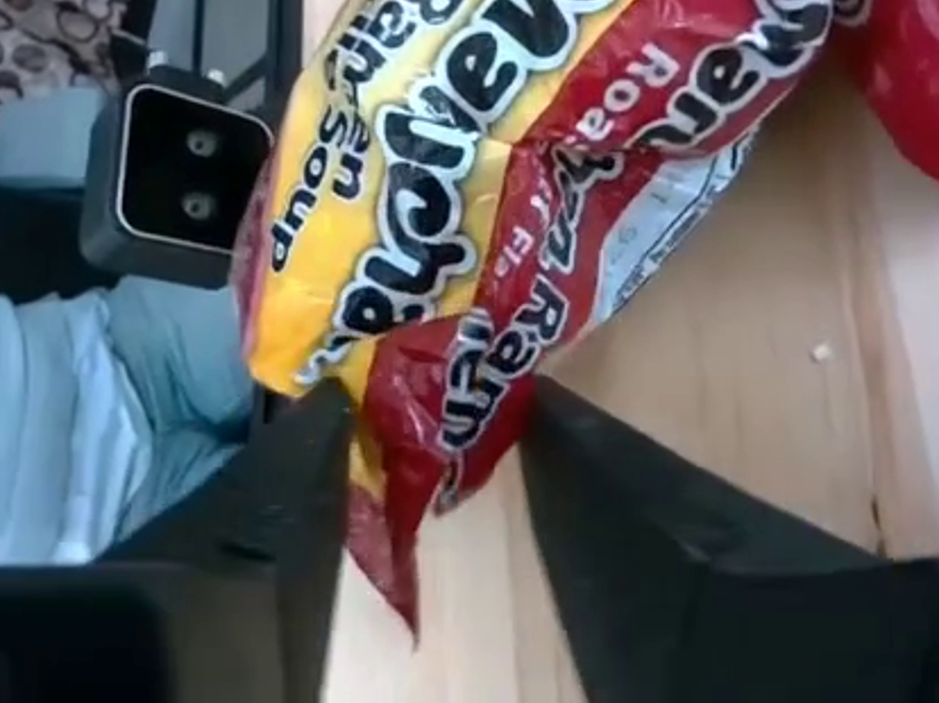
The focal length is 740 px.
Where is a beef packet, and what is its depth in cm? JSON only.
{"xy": [579, 30], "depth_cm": 8.2}
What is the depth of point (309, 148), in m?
0.094
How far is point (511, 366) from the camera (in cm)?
9.2
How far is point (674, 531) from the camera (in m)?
0.065
